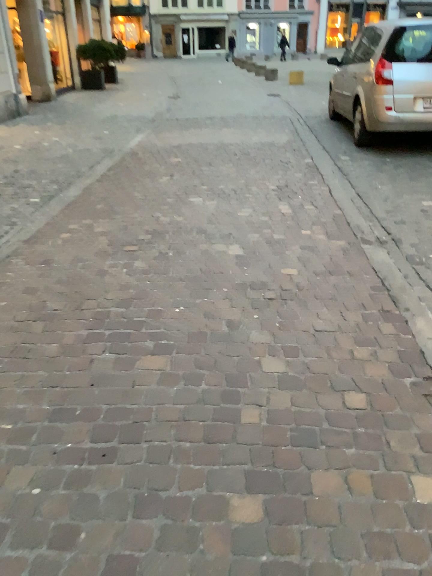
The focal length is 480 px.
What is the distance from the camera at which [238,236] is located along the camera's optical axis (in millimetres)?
3602

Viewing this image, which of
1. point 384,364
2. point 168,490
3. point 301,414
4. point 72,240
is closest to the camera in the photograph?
point 168,490

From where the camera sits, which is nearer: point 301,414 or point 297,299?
point 301,414

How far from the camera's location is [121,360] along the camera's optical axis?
87.1 inches

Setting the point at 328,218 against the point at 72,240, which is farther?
the point at 328,218

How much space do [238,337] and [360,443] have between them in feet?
2.68

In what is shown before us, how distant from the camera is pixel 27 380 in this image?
210 centimetres

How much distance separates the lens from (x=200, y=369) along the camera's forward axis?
2.14 m

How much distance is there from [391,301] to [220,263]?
110 cm

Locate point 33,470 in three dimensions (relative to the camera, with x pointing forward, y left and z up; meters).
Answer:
(1.64, 0.63, -0.65)

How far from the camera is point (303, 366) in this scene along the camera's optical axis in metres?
2.14

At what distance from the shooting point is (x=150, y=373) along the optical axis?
6.93 feet

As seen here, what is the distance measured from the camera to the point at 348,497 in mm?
1514

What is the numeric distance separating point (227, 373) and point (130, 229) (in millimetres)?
2043

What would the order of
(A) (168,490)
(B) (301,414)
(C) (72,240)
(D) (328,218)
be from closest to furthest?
1. (A) (168,490)
2. (B) (301,414)
3. (C) (72,240)
4. (D) (328,218)

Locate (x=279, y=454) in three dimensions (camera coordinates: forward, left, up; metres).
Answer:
(1.67, -0.23, -0.61)

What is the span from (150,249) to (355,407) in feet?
6.47

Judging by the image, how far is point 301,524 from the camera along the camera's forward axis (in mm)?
1425

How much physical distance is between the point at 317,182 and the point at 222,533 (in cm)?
413

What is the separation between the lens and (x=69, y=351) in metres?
2.30

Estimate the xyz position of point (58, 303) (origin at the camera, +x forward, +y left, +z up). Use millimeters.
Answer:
(2756, 908, -128)

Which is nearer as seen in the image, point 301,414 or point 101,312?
point 301,414

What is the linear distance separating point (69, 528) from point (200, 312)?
1344 mm
